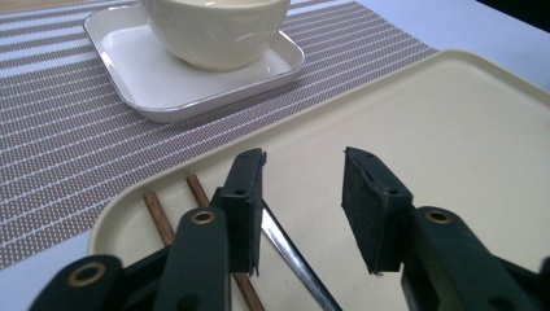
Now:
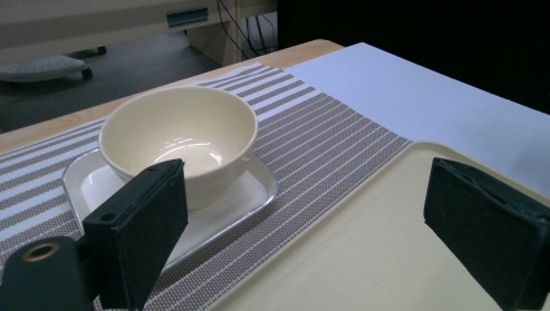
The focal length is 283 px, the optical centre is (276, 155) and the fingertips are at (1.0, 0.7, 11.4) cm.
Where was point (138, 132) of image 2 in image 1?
out of view
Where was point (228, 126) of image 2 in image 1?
out of view
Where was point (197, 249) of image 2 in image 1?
[207, 102]
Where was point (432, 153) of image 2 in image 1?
[462, 64]
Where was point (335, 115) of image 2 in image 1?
[367, 21]
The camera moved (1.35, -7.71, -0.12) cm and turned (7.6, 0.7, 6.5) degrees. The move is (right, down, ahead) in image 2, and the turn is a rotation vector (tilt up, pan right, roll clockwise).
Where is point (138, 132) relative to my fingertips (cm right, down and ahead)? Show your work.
In image 1: out of view, so can't triangulate
Estimated depth ≈ 24.6 cm
Right of the camera = (x - centre x) · depth / focal length = (138 - 276) · 24.6 / 283 = -12.0 cm
Down from the camera = (y - centre y) · depth / focal length = (132 - 155) · 24.6 / 283 = -2.0 cm
Offset = (right, down, depth) - fingertips = (-12.0, -2.0, 24.6) - (1.0, 0.7, 11.4) = (-13.0, -2.7, 13.2) cm
Would closing now pinch that exact spot? no
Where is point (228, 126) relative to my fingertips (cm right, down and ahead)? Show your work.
In image 1: out of view, so can't triangulate
Estimated depth ≈ 27.1 cm
Right of the camera = (x - centre x) · depth / focal length = (228 - 276) · 27.1 / 283 = -4.6 cm
Down from the camera = (y - centre y) · depth / focal length = (126 - 155) · 27.1 / 283 = -2.8 cm
Offset = (right, down, depth) - fingertips = (-4.6, -2.8, 27.1) - (1.0, 0.7, 11.4) = (-5.6, -3.5, 15.7) cm
Would closing now pinch that exact spot? no
